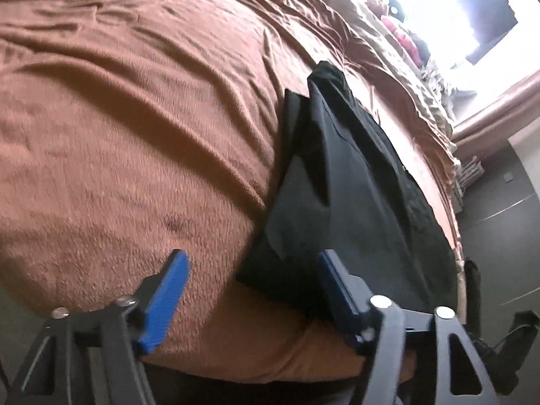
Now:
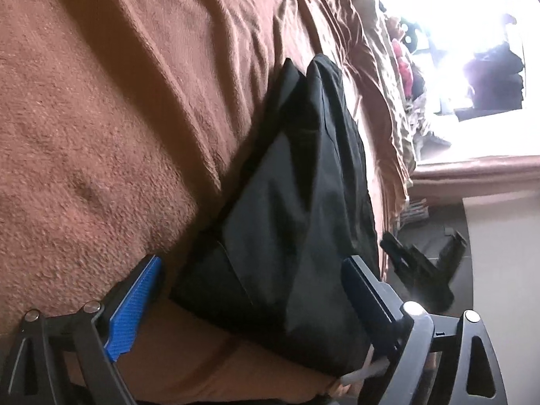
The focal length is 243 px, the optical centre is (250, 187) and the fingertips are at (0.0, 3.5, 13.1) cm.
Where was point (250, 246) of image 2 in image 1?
[285, 239]
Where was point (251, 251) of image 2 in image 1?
[286, 242]
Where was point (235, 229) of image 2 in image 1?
[272, 229]
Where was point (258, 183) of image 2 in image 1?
[283, 195]
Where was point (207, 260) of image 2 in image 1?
[254, 251]
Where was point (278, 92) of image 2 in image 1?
[286, 121]
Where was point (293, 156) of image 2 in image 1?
[307, 169]
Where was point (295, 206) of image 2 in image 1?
[317, 205]
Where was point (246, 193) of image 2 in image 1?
[276, 204]
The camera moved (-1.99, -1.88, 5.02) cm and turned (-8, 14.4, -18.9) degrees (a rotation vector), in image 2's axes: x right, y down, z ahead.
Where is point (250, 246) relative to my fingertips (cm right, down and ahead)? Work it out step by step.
In image 1: (285, 239)
Lens distortion: small
Without the rotation = (285, 239) rotated by (8, -14.4, 18.9) degrees = (212, 203)
Shift in y = 203 - 246 = -43 px
Pixels from centre = 203 - 187 = 16 px
Depth = (focal length * move down - pixels from centre * move ahead) / shift = (243 * (-1.88) - 16 * 5.02) / (-43) = (-456.84 - 80.32) / (-43) = -537.16 / (-43) = 12.5 cm
Right of the camera = (x - centre x) * depth / focal length = (250 - 250) * 12.5 / 243 = 0.0 cm
Down from the camera = (y - centre y) * depth / focal length = (246 - 187) * 12.5 / 243 = 3.0 cm
Offset = (right, down, depth) - fingertips = (0.0, 3.0, 12.5) - (0.0, 3.5, 13.1) = (0.0, -0.5, -0.6) cm
If I closed now, would that point be between the fingertips? yes
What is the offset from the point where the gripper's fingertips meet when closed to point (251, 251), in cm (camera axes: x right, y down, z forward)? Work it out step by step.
In image 1: (286, 242)
Lens distortion: small
Without the rotation = (286, 242) rotated by (8, -14.4, 18.9) degrees = (212, 206)
Shift in y = 206 - 251 = -45 px
Pixels from centre = 206 - 187 = 19 px
Depth = (focal length * move down - pixels from centre * move ahead) / shift = (243 * (-1.88) - 19 * 5.02) / (-45) = (-456.84 - 95.38) / (-45) = -552.22 / (-45) = 12.3 cm
Right of the camera = (x - centre x) * depth / focal length = (251 - 250) * 12.3 / 243 = 0.1 cm
Down from the camera = (y - centre y) * depth / focal length = (251 - 187) * 12.3 / 243 = 3.2 cm
Offset = (right, down, depth) - fingertips = (0.1, 3.2, 12.3) - (0.0, 3.5, 13.1) = (0.1, -0.3, -0.8) cm
If I closed now, would that point be between the fingertips? yes
